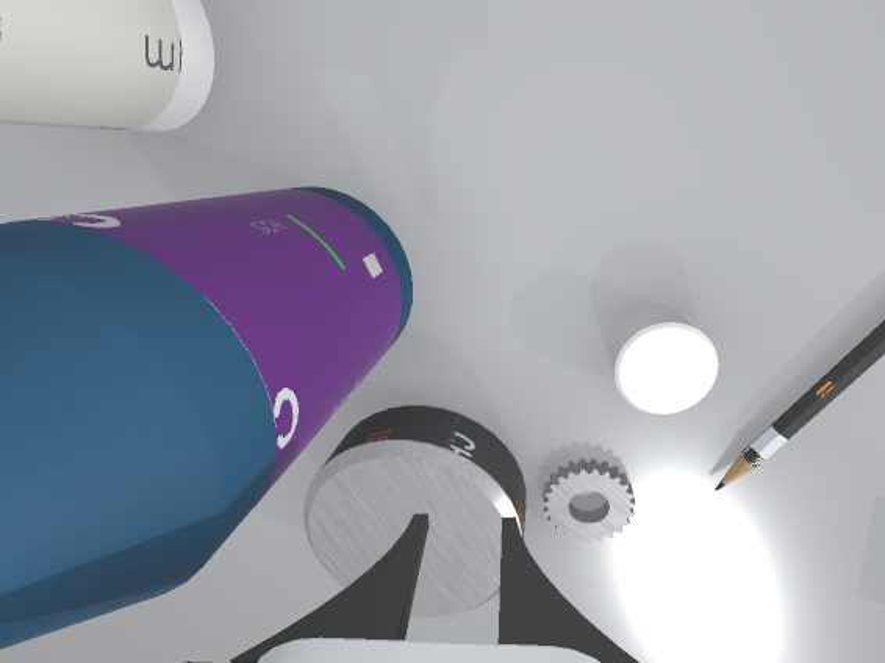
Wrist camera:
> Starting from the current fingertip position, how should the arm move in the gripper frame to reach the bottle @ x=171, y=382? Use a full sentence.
The fingertips will meet the bottle @ x=171, y=382 after a gripper-frame move of 3.6 cm left, 6.2 cm up and 4.5 cm back.
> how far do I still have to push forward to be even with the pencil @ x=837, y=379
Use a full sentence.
Measured along the approach axis, the fingertips are short of the pencil @ x=837, y=379 by 5.1 cm.
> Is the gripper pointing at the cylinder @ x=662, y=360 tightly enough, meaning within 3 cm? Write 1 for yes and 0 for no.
0
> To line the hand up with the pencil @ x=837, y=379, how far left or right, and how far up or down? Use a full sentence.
Lining up the fingers on the pencil @ x=837, y=379 means moving them 12.5 cm right and 2.1 cm up.
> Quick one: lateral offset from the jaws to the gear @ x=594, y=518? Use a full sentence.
Relative to the jaws, the side-to-side position of the gear @ x=594, y=518 is 4.8 cm right.
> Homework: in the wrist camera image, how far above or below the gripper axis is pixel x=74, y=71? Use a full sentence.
In the wrist view, the vertical jog that puts the tool tip in line with pixel x=74, y=71 is 11.0 cm up.
